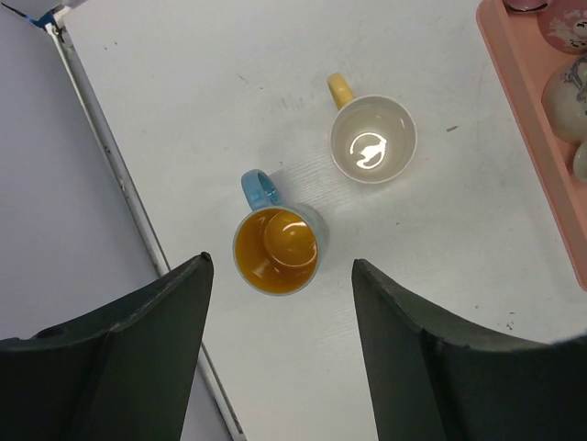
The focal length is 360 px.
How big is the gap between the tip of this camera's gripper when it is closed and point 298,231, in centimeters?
29.6

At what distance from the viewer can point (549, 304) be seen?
15.94 inches

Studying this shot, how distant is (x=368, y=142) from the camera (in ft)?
1.394

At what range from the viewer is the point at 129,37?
1.534 feet

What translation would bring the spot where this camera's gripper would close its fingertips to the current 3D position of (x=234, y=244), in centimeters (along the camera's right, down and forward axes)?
(-4.9, 0.2, 19.2)

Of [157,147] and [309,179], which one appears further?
[157,147]

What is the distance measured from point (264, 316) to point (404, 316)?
1.300ft

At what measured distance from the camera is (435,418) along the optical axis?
6.6 centimetres

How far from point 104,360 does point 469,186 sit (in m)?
0.424

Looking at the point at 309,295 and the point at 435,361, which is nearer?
the point at 435,361

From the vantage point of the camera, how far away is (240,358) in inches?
18.68

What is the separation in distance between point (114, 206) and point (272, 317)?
0.883 ft

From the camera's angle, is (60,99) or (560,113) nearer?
(560,113)

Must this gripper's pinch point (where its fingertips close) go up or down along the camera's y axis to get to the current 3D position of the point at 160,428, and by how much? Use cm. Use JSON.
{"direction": "down", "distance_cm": 3.7}

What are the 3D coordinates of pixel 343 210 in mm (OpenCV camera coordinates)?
(63, -17, 437)

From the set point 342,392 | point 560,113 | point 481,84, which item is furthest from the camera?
point 342,392

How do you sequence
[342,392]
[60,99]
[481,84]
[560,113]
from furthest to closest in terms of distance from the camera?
[60,99] → [342,392] → [481,84] → [560,113]

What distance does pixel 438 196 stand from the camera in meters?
0.417

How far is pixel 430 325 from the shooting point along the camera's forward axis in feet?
0.257

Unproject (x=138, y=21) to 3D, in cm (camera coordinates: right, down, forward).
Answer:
(-19.9, -26.4, 46.4)

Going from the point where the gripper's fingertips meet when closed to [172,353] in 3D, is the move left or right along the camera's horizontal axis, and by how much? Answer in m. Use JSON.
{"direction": "left", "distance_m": 0.030}

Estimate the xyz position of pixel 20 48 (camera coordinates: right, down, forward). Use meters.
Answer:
(-0.347, -0.226, 0.457)

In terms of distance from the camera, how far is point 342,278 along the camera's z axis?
0.443 meters

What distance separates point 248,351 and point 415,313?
420 millimetres

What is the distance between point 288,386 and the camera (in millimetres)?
466

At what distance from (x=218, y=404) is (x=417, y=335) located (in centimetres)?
49.3

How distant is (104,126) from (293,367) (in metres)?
0.412
